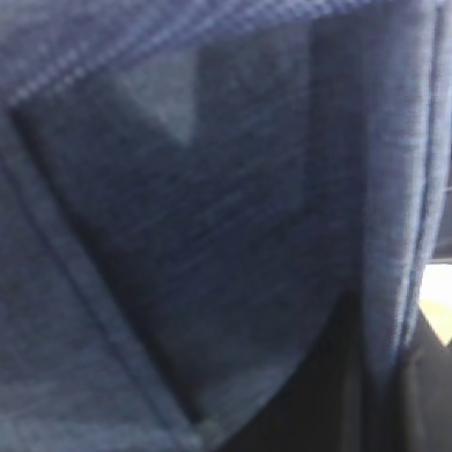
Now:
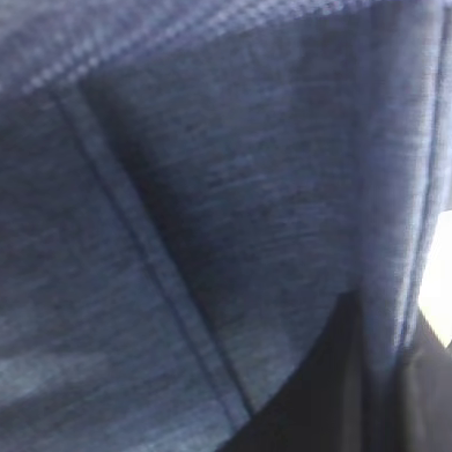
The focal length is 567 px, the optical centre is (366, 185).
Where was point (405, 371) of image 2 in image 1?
on the gripper
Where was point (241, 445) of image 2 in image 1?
on the gripper
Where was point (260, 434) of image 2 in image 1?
on the gripper
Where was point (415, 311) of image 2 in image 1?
on the gripper
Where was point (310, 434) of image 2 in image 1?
on the gripper
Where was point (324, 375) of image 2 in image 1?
on the gripper
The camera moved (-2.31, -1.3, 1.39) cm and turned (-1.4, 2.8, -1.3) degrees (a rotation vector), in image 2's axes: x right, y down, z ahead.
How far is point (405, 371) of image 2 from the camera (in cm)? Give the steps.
Match in image 1: it moves with the camera, so can't triangulate
Estimated depth ≈ 9.2 cm
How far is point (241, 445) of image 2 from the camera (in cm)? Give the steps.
Match in image 1: it moves with the camera, so can't triangulate
Estimated depth ≈ 6.8 cm
